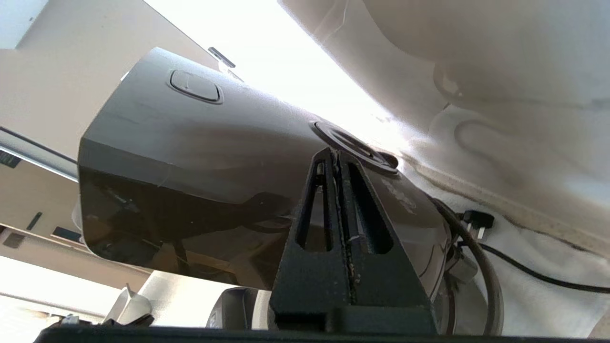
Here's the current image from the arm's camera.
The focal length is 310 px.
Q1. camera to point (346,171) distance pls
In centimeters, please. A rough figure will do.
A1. 12 centimeters.

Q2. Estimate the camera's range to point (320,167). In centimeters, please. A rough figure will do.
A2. 13 centimeters.

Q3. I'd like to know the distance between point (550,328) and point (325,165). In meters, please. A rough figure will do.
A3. 0.38 meters.

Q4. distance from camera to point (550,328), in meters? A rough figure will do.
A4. 0.33 meters.

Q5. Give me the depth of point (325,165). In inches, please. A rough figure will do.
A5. 5 inches.

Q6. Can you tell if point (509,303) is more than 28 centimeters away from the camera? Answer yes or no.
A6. Yes.

